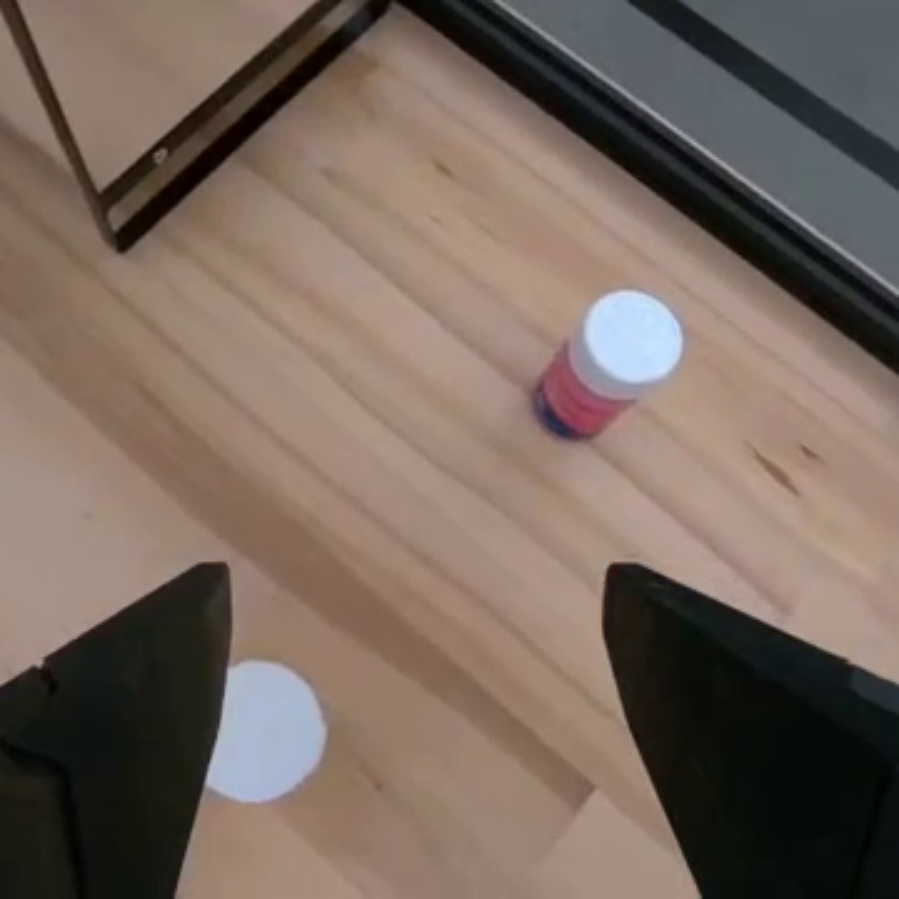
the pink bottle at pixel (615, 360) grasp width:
3cm
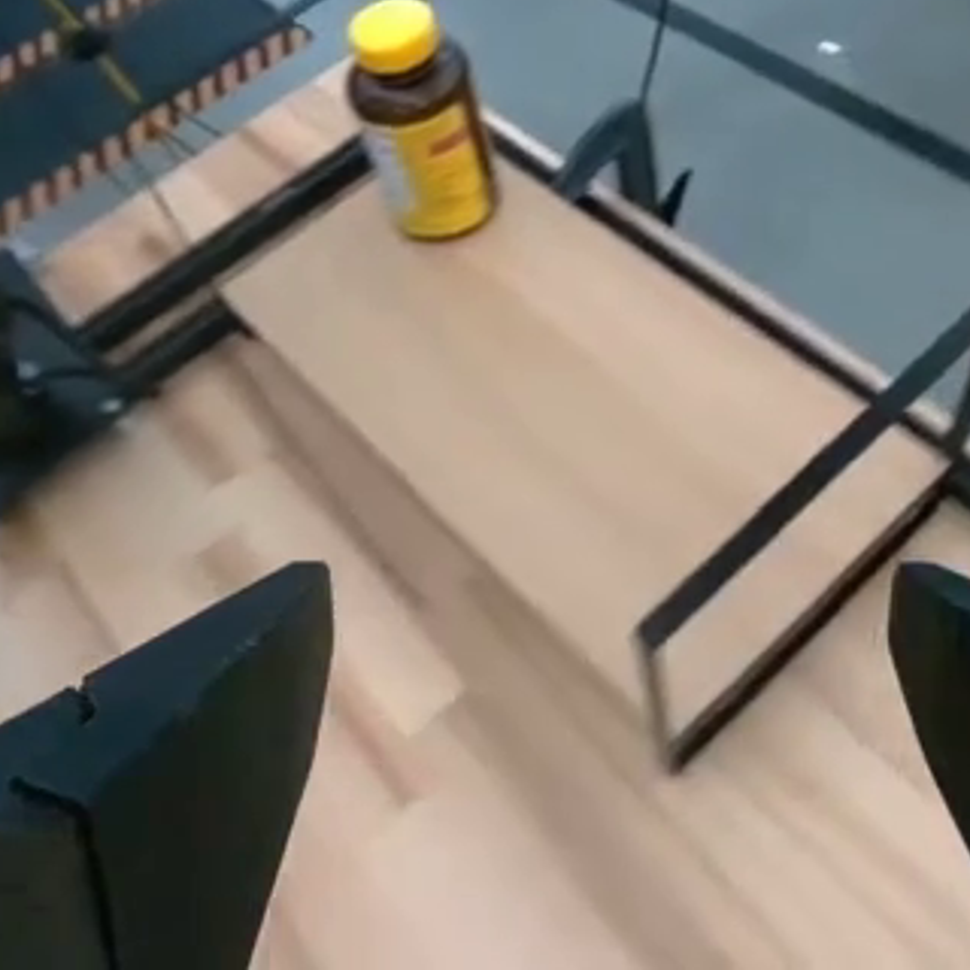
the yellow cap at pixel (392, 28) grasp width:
4cm
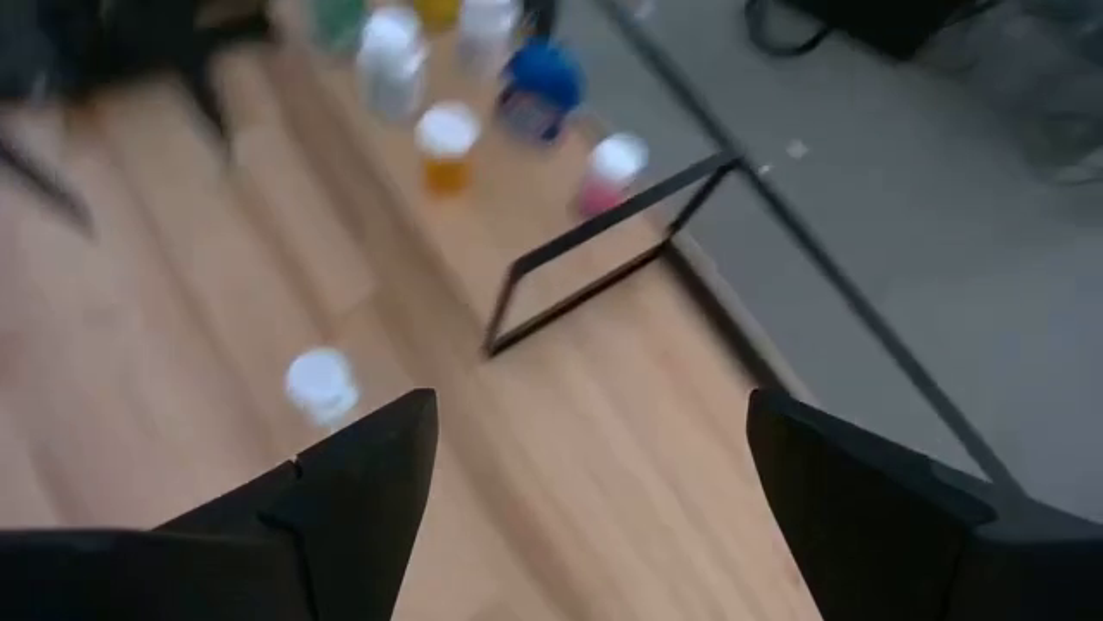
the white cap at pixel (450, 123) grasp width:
5cm
